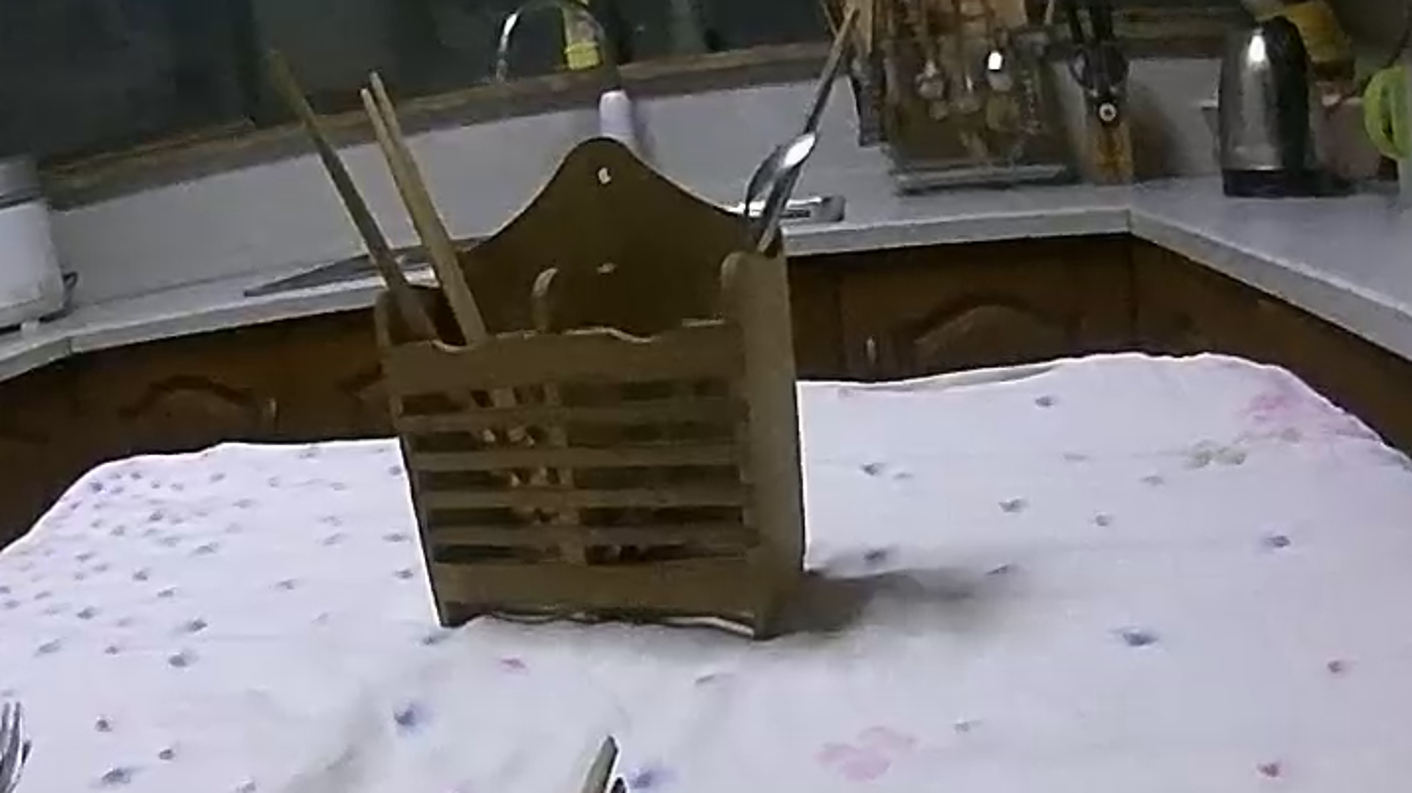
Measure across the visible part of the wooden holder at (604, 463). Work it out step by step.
True size: about 19.1 cm
Edge pixels: (572, 150), (606, 616)
Apparent size = sqrt((606 - 572)^2 + (616 - 150)^2) = 467 px
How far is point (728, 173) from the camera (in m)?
1.923
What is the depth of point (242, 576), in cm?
59.3
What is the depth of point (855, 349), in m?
1.439
